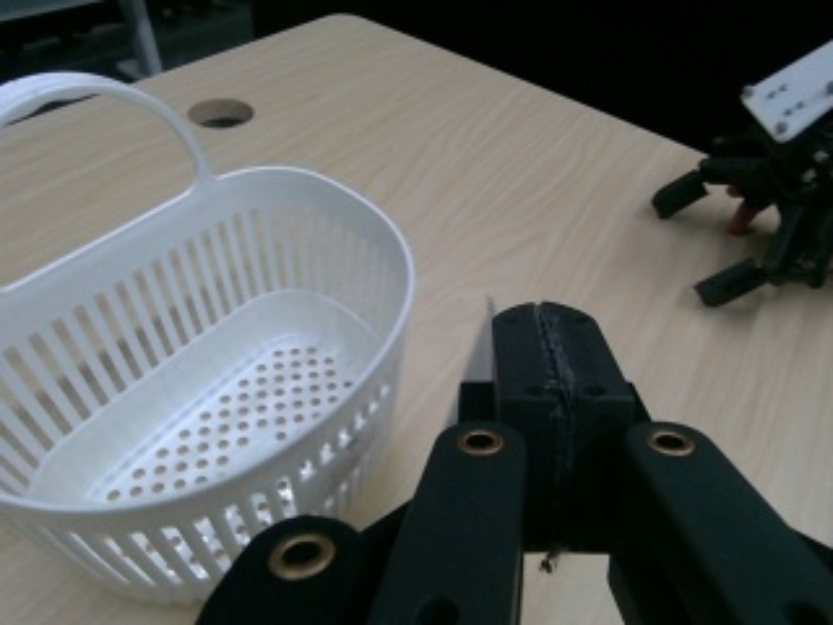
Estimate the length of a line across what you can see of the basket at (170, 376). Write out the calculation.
Physical size ≈ 14.5 cm
Edge pixels: (45, 548), (219, 175)
Size in the image = √((219 − 45)² + (548 − 175)²) = 412 px
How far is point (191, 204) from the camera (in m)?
0.23
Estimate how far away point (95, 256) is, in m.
0.20
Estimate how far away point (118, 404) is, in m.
0.24
